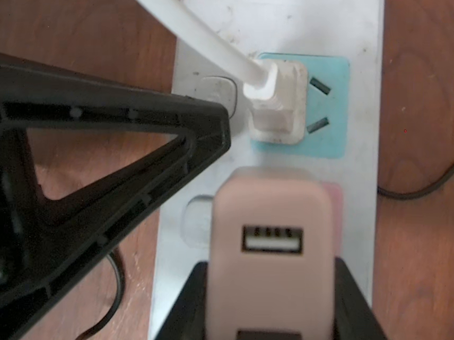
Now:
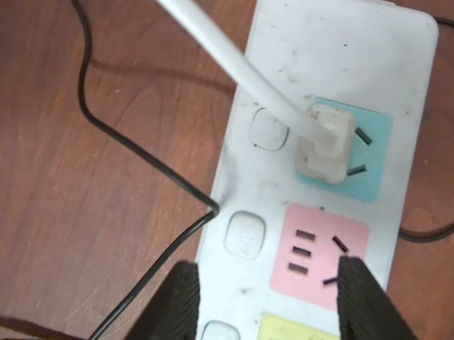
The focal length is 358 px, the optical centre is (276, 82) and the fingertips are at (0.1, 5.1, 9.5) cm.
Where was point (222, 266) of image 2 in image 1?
[182, 259]
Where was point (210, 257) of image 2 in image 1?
[168, 252]
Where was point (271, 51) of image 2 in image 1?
[205, 11]
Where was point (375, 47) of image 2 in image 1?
out of view
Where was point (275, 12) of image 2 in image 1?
out of view
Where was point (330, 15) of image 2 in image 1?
out of view
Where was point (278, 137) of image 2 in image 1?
[225, 104]
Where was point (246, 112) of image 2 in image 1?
[187, 85]
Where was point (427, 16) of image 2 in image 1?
out of view
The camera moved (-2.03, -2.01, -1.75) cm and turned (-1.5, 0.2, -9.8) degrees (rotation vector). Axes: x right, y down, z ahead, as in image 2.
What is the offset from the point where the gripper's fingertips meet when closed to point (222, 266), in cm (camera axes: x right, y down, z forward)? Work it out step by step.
In image 1: (182, 259)
Lens distortion: small
Corrected for the turn = (182, 259) rotated by (1.5, -0.2, 9.8) degrees = (154, 229)
Disparity in x = 154 - 222 = -68 px
Pixels from centre = 154 - 276 = -122 px
Depth = (focal length * move right - pixels from centre * move ahead) / disparity = (358 * (-2.03) - (-122) * (-1.75)) / (-68) = (-726.74 - 213.5) / (-68) = -940.24 / (-68) = 13.8 cm
Right of the camera ≈ -2.1 cm
Down from the camera ≈ 6.6 cm
From the fingertips = (right, down, depth) - fingertips = (-2.1, 6.6, 13.8) - (0.1, 5.1, 9.5) = (-2.2, 1.5, 4.3) cm
Is that point where the fingertips would close? no
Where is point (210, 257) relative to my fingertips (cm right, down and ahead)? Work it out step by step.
In image 1: (168, 252)
Lens distortion: small
Corrected for the turn = (168, 252) rotated by (1.5, -0.2, 9.8) degrees = (142, 220)
Disparity in x = 142 - 210 = -68 px
Pixels from centre = 142 - 276 = -134 px
Depth = (focal length * move right - pixels from centre * move ahead) / disparity = (358 * (-2.03) - (-134) * (-1.75)) / (-68) = (-726.74 - 234.5) / (-68) = -961.24 / (-68) = 14.1 cm
Right of the camera ≈ -2.6 cm
Down from the camera ≈ 6.4 cm
From the fingertips = (right, down, depth) - fingertips = (-2.6, 6.4, 14.1) - (0.1, 5.1, 9.5) = (-2.7, 1.3, 4.6) cm
Is that point where the fingertips would close? no
